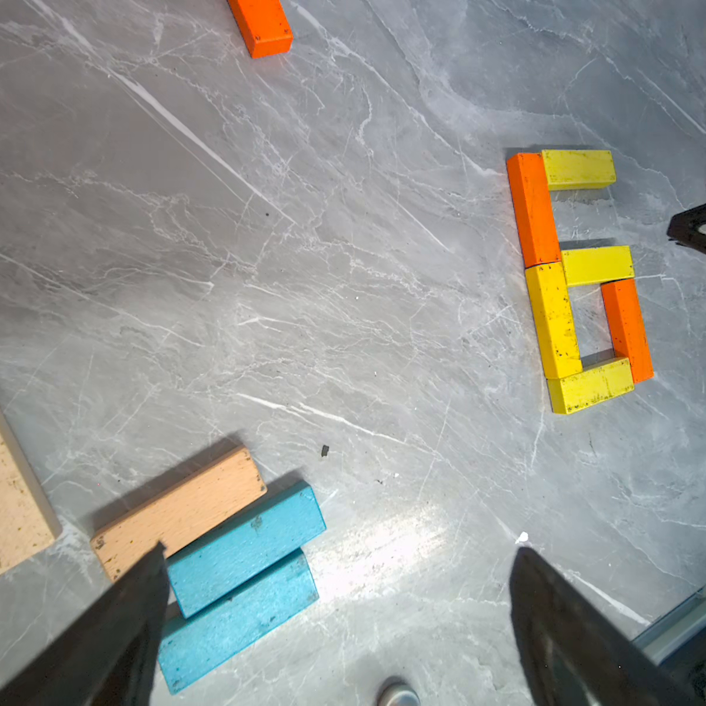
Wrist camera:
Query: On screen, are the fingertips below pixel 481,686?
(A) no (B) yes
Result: A
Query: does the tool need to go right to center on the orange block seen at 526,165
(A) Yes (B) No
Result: A
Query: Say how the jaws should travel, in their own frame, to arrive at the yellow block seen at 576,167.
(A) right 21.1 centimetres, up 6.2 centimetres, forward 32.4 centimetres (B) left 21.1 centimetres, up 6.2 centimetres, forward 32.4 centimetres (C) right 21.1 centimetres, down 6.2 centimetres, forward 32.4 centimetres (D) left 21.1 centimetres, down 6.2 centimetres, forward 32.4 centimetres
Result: A
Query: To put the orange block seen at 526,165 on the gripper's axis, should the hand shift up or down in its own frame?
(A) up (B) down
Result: A
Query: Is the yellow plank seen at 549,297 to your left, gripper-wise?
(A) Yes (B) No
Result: B
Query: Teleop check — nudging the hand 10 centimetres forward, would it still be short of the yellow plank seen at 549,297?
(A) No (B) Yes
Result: B
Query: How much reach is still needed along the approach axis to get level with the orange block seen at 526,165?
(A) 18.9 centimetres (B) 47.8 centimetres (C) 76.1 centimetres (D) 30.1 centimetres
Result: D
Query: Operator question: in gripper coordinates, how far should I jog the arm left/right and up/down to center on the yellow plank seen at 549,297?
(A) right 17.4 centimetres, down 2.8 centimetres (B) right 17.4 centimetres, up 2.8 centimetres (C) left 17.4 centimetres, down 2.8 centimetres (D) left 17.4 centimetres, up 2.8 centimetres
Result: A
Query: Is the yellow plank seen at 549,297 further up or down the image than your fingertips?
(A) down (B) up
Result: B
